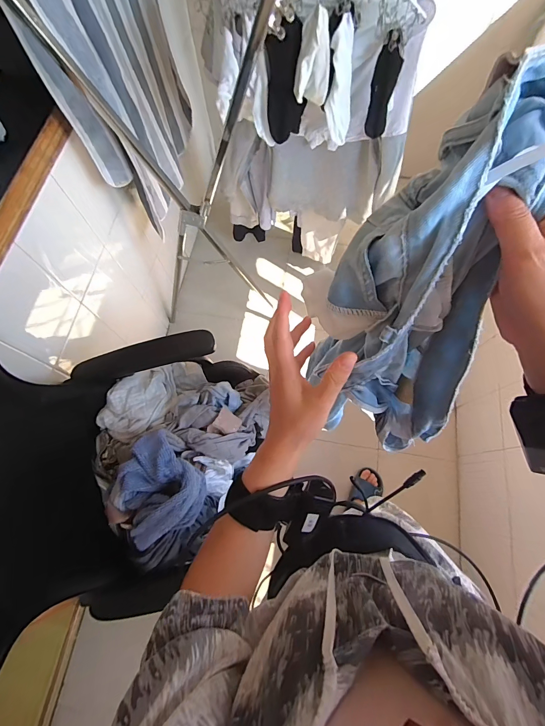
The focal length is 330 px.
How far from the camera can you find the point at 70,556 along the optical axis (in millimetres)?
635

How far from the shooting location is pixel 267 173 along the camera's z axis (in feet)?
3.600

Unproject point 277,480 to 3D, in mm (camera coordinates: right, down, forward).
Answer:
(5, 113, 317)

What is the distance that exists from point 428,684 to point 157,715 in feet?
0.605

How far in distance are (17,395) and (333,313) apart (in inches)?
26.50

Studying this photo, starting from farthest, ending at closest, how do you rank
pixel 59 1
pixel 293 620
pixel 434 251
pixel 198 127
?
pixel 198 127 > pixel 59 1 > pixel 293 620 > pixel 434 251

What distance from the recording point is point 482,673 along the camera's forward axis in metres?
0.215

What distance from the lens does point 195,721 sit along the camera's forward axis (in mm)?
218

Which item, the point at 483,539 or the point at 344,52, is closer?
the point at 344,52

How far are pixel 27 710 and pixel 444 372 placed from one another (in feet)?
5.062

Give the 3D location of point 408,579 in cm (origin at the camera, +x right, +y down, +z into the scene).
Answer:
(14.1, 22.5, 34.3)

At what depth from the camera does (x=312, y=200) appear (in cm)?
116.1

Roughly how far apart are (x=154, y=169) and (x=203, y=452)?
27.31 inches

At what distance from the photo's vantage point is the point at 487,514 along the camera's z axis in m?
1.035

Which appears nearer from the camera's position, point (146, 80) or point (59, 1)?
point (59, 1)

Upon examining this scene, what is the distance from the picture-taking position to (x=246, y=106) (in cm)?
81.0

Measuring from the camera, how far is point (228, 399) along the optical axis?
87.7cm

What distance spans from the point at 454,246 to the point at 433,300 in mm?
61

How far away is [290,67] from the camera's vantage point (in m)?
0.680

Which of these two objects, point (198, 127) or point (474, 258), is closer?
point (474, 258)

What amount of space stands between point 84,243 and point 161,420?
92.7 centimetres

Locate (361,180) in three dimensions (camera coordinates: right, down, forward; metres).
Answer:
(0.273, -0.558, 1.008)

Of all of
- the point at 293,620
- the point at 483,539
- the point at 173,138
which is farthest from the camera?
the point at 173,138
